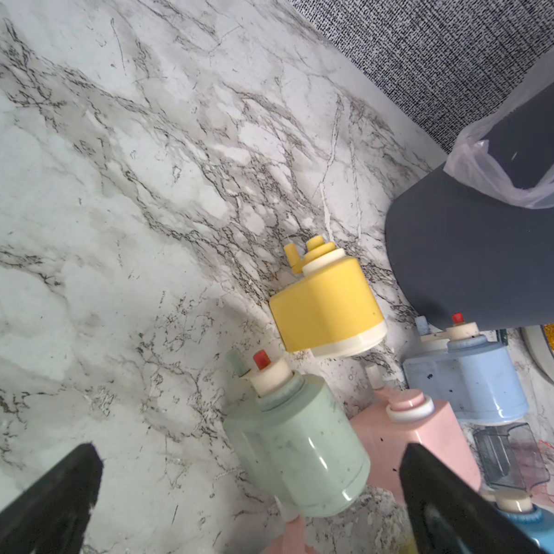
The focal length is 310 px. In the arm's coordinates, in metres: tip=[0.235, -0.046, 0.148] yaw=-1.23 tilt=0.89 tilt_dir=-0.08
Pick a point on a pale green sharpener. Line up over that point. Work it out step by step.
Pale green sharpener: pixel (299, 455)
Spot straight below the gripper: (154, 422)
Error right in the image ≈ 0.059 m
Error up in the image ≈ -0.011 m
Image right, in the arm's axes = (cos(yaw), sin(yaw)) = (cos(-1.23), sin(-1.23)) = (0.334, -0.942)
Image up, in the arm's axes = (-sin(yaw), cos(yaw)) = (0.942, 0.334)
Move = error right × image right + error up × image up = 0.059 × (0.334, -0.942) + (-0.011) × (0.942, 0.334) = (0.009, -0.059) m
New position = tip + move = (0.235, -0.046) + (0.009, -0.059) = (0.244, -0.105) m
Length of the move = √(0.009² + (-0.059)²) = 0.060 m
Lined up already (within 0.02 m)? 0.060 ≥ 0.02, so no
